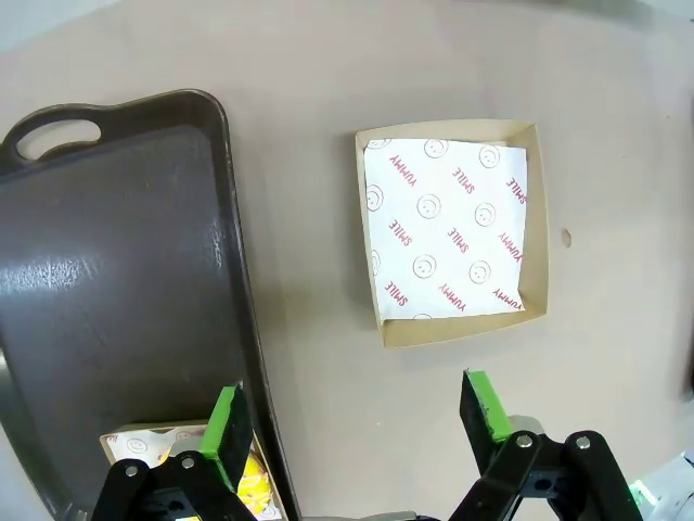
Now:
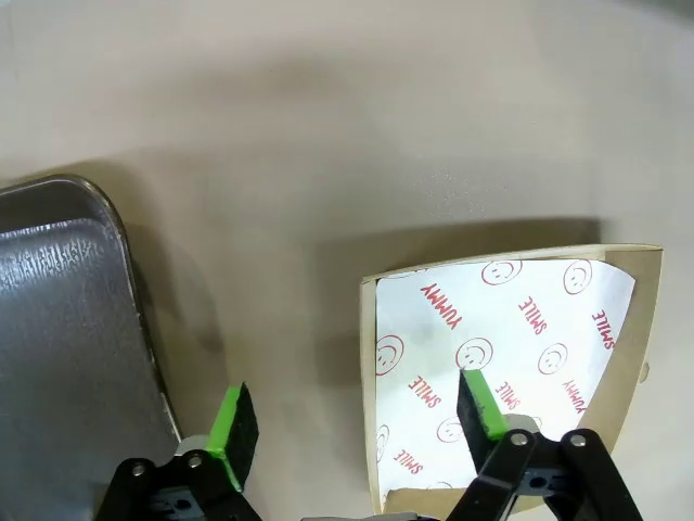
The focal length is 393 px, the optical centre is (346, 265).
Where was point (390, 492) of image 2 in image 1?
[386, 321]
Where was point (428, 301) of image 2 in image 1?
[395, 167]
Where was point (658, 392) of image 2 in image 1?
[586, 259]
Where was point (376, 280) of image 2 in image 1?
[364, 148]
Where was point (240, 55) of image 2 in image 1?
[285, 40]
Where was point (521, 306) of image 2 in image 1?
[453, 174]
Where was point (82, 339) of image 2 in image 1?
[170, 208]
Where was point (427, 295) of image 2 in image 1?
[394, 163]
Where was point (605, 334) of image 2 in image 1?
[518, 194]
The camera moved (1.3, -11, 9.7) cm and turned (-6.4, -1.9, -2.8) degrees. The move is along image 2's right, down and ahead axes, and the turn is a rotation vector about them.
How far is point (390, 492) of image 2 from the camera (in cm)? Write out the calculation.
Match in image 1: (386, 321)
Lens distortion: too large to triangulate
Depth by eye: about 18.8 cm
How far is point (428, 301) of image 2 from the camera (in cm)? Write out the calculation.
Match in image 1: (395, 167)
Lens distortion: small
With the camera's turn undone = (395, 167) rotated by (6.4, 1.9, 2.8) degrees = (416, 121)
Disparity in y = 121 - 301 = -180 px
Pixels from centre = 121 - 265 = -144 px
Depth = (focal length * move down - pixels from centre * move ahead) / disparity = (393 * (-11) - (-144) * 9.7) / (-180) = (-4323 - (-1396.8)) / (-180) = -2926.2 / (-180) = 16.3 cm
